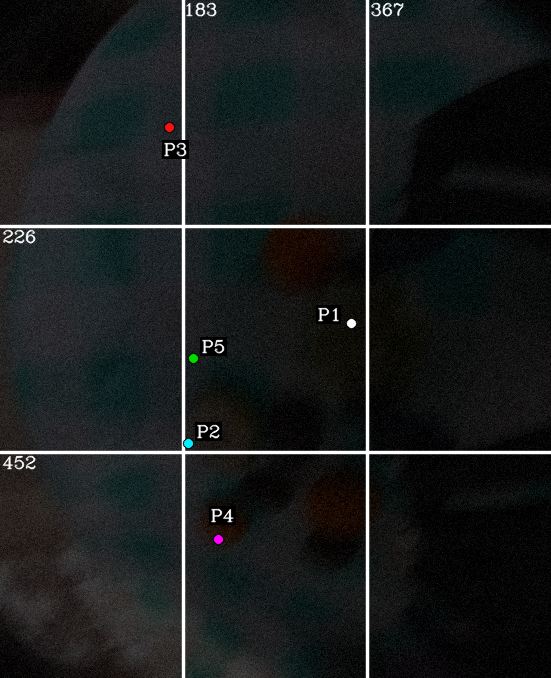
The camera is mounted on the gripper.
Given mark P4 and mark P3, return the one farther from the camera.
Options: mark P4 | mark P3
mark P4

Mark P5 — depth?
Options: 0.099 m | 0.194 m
0.194 m

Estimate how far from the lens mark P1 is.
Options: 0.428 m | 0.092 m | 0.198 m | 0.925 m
0.092 m

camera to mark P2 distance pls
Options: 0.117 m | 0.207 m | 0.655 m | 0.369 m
0.207 m

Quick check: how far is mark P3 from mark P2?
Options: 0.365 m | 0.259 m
0.259 m

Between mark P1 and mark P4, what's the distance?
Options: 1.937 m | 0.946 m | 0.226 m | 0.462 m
0.226 m

